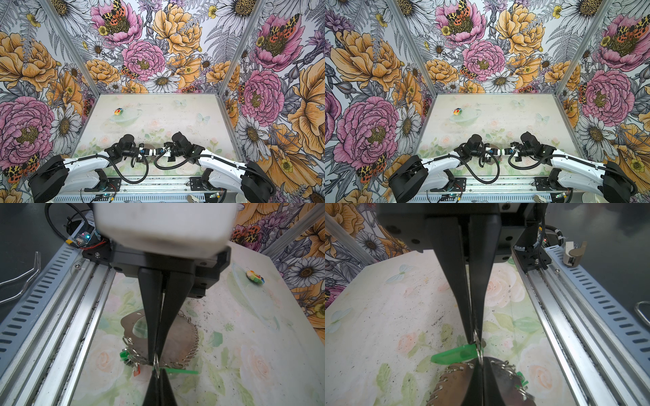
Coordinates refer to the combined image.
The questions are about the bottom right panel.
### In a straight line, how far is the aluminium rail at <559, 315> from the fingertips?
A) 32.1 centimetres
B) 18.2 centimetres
B) 18.2 centimetres

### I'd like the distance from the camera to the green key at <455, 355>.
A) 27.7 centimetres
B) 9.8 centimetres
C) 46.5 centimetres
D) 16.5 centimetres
B) 9.8 centimetres

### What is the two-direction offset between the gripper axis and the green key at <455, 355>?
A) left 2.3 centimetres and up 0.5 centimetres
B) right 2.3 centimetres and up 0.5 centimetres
A) left 2.3 centimetres and up 0.5 centimetres

